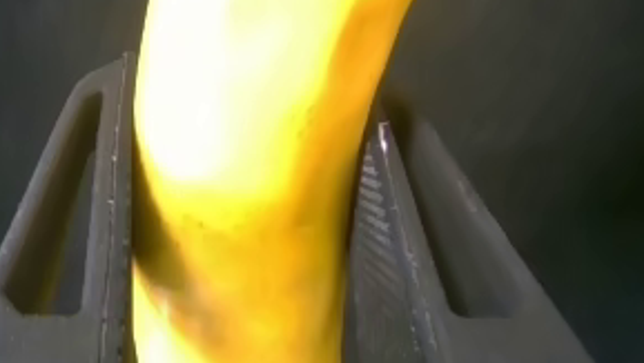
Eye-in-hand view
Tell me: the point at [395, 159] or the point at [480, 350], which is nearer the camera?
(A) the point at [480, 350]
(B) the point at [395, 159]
A
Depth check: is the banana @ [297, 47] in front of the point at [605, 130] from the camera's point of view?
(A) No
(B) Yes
B
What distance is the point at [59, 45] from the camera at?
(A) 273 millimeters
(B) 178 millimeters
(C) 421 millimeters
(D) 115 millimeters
A
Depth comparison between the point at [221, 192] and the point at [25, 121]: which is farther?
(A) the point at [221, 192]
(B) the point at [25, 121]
B
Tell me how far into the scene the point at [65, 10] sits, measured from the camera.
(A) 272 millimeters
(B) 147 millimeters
A
